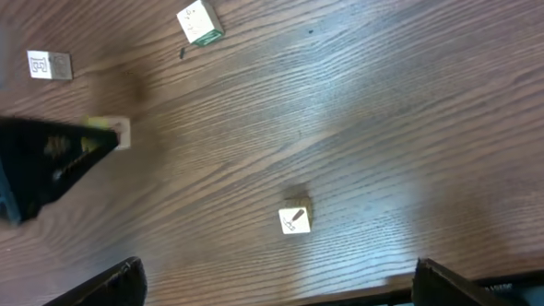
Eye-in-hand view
<question>How far am I from the block located at (x=50, y=64), measured at the fingertips, in mm? Return JSON.</question>
<answer>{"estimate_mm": 391}</answer>
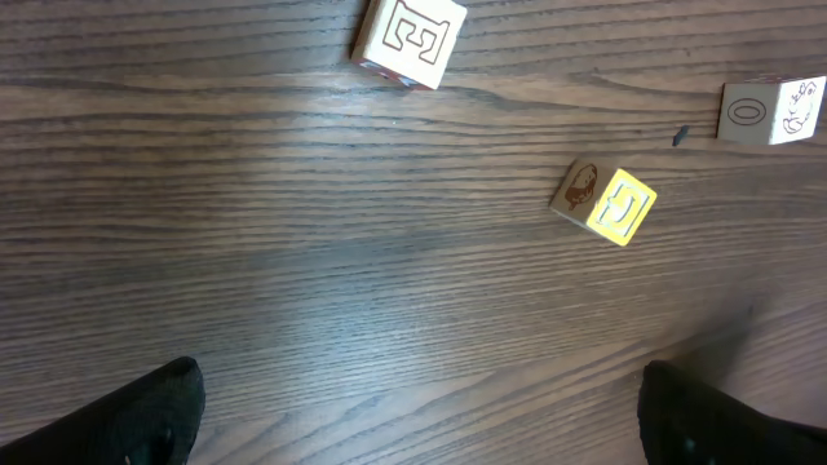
<question>How far am I from the lettered block located at (x=770, y=107), measured at the fingertips, in mm? Return JSON.</question>
<answer>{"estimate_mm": 231}</answer>
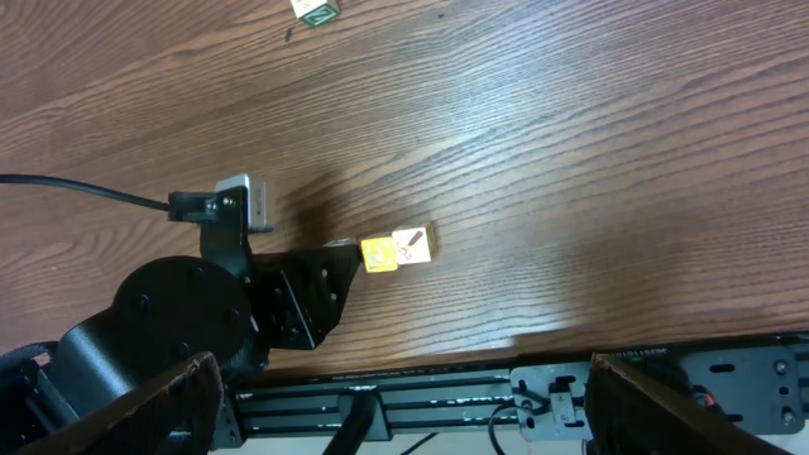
<question>How far am I from the block located at (x=377, y=245), measured at the fingertips, in mm? Return JSON.</question>
<answer>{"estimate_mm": 268}</answer>
